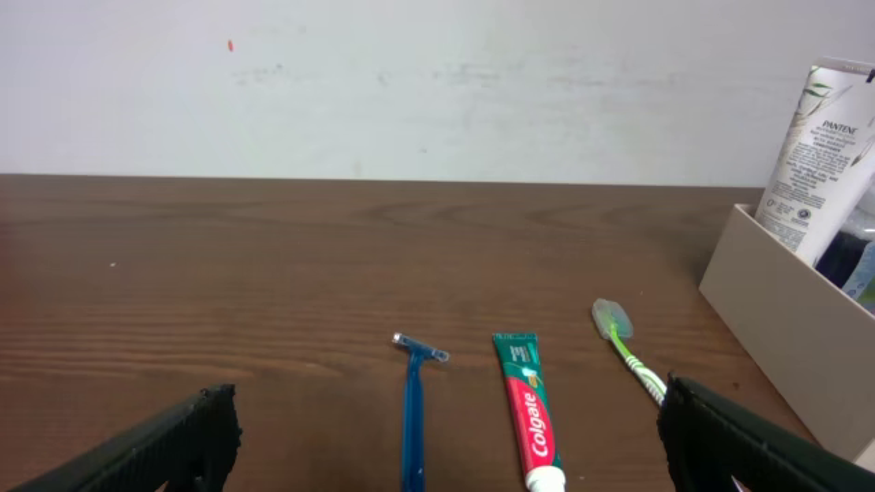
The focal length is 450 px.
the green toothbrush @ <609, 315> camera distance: 37.3 centimetres.
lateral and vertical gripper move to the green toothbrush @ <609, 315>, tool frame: 14.3 centimetres to the right, 14.3 centimetres down.
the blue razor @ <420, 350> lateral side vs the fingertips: Left.
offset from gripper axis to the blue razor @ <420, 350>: 1.4 centimetres to the left, 14.8 centimetres down.
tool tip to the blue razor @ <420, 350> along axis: 19.9 centimetres.
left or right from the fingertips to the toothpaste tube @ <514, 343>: Right.
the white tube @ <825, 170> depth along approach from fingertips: 23.4 centimetres.
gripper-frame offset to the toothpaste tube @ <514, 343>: 5.8 centimetres to the right, 14.5 centimetres down, 20.3 centimetres forward.
